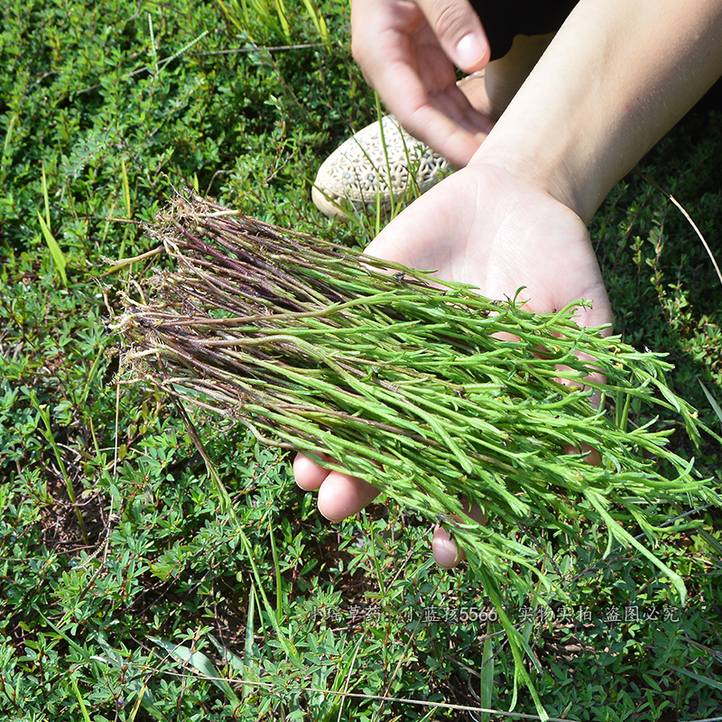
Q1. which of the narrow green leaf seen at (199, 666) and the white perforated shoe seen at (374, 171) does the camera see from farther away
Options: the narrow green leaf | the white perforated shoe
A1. the white perforated shoe

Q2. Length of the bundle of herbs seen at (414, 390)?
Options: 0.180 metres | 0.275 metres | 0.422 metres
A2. 0.275 metres

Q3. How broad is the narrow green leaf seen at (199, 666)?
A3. 0.008 metres.

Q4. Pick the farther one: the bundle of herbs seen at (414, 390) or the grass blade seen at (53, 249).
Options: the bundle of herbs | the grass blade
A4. the grass blade

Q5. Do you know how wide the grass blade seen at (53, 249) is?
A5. 0.007 metres.

